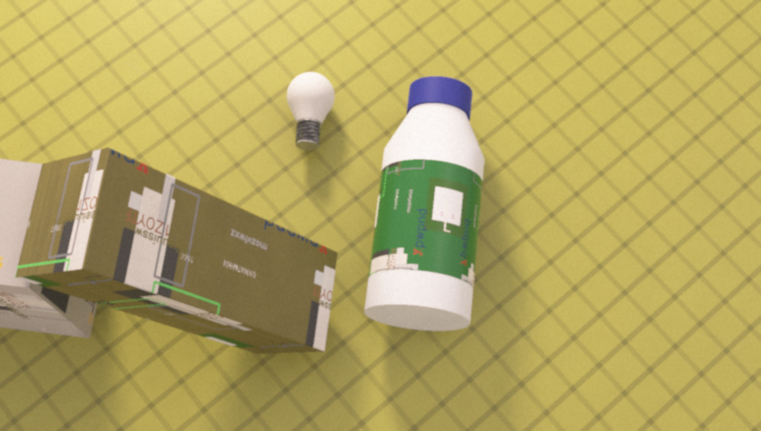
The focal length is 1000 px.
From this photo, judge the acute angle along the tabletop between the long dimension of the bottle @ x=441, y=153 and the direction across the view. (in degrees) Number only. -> 83
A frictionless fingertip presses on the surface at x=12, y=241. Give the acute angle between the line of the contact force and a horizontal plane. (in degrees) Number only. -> 90
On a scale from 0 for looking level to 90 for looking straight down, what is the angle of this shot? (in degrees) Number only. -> 71
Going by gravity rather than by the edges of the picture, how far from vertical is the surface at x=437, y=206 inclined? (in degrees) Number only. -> 83
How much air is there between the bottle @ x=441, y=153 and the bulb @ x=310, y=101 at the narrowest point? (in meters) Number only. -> 0.032
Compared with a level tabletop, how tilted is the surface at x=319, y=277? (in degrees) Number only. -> 50
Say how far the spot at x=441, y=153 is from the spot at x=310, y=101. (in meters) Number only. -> 0.073
